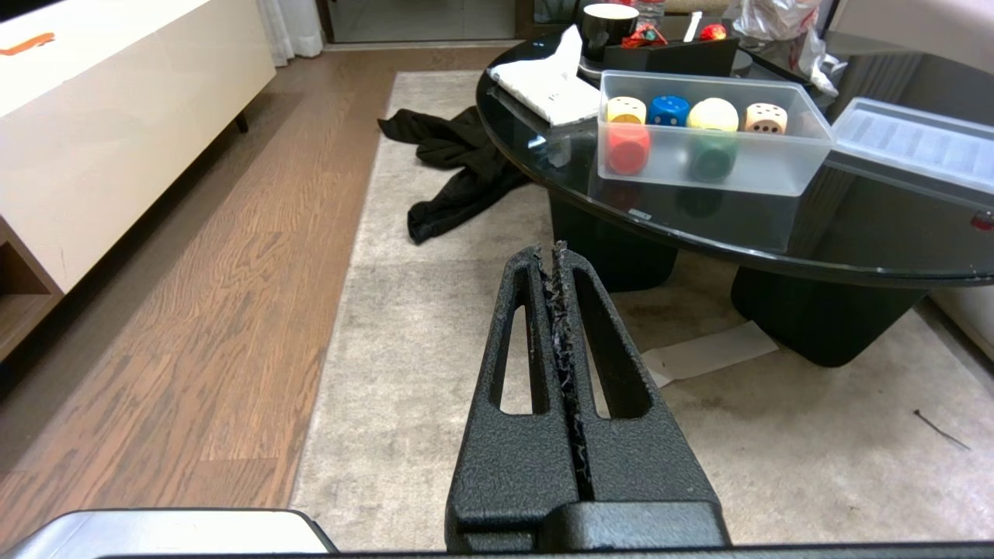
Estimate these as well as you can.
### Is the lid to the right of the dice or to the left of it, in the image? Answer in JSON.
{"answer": "right"}

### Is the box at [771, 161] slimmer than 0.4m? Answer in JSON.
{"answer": true}

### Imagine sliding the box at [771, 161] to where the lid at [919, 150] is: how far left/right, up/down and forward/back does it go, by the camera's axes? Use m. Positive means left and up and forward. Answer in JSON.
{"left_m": -0.258, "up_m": 0.041, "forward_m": 0.114}

